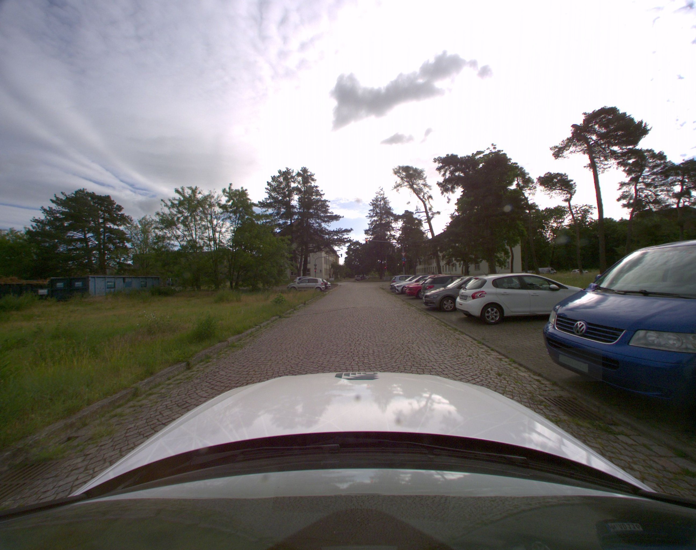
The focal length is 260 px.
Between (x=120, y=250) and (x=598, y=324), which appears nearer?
(x=598, y=324)

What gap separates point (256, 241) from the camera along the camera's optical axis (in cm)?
2233

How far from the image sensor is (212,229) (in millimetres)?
23517

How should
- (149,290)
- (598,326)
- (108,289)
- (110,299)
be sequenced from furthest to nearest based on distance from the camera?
(149,290) → (108,289) → (110,299) → (598,326)

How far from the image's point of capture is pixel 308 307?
46.0 feet

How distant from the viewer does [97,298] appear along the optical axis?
16.4 m

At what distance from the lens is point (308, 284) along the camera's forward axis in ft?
83.9

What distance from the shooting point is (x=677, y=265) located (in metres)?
3.94

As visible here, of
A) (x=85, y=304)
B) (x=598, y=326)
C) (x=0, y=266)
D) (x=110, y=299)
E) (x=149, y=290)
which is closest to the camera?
(x=598, y=326)

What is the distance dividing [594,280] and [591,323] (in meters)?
1.35

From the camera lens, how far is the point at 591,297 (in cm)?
349

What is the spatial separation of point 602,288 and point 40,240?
68.1m

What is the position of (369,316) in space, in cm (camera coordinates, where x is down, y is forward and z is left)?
(157, 972, -61)

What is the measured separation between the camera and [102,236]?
4824 cm

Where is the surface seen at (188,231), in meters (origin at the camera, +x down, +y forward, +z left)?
(-3.65, 23.01, 14.50)

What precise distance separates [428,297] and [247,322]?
722 centimetres

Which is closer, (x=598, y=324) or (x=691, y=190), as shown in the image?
(x=598, y=324)

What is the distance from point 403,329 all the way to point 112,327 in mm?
9213

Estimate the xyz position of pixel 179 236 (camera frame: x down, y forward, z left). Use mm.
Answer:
(-3125, 22630, 15041)

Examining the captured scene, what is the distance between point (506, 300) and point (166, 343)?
8.99 metres

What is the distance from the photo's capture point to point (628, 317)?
282cm

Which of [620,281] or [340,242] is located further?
[340,242]

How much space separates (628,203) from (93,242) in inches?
3910
